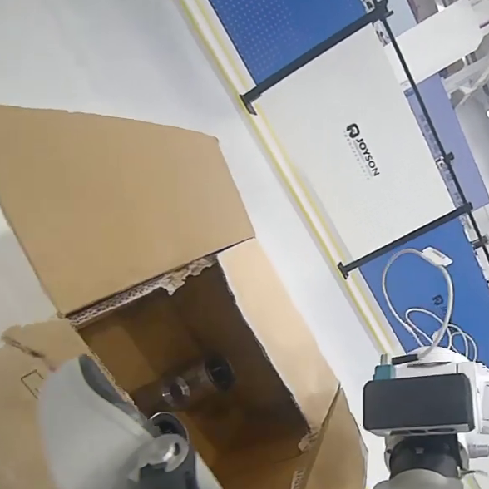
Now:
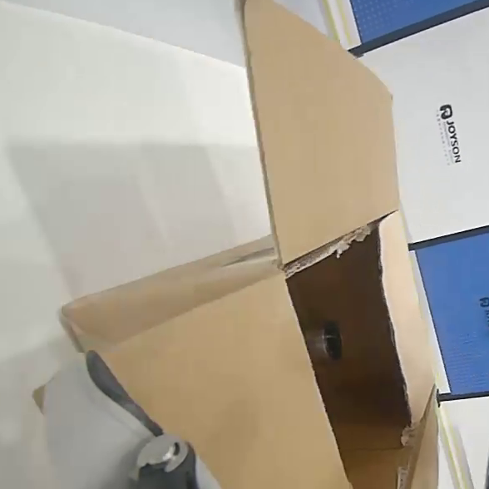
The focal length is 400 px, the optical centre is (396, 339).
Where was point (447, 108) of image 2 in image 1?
[353, 127]
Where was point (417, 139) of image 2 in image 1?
[335, 162]
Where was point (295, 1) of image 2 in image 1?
[183, 59]
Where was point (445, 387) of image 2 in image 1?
hidden
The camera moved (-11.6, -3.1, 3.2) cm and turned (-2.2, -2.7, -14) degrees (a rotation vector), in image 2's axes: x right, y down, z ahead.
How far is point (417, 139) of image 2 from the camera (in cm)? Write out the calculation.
Match in image 1: (335, 162)
Lens distortion: small
With the camera's turn undone = (335, 162) rotated by (2.2, 2.7, 14) degrees = (400, 137)
Parallax in x = 400 − 417 = -17 px
Pixels from centre = 400 − 396 = 4 px
Depth = (focal length × move right − pixels from centre × move ahead) ÷ parallax = (400 × (-11.6) − 4 × 3.2) ÷ (-17) = (-4640 − 12.8) ÷ (-17) = -4652.8 ÷ (-17) = 273.7 cm
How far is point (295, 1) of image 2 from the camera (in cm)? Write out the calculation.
Match in image 1: (183, 59)
Lens distortion: too large to triangulate
Depth by eye ≈ 209.0 cm
